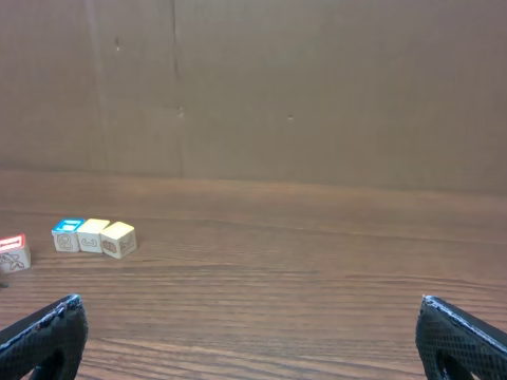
Left or right: which way must the jaws travel to line up with the pale block @ (x=12, y=254)?
[A] right [B] left
-> B
What distance is the pale block @ (x=12, y=254) from the camera at?
[A] 7.2 inches [B] 15.1 inches
-> B
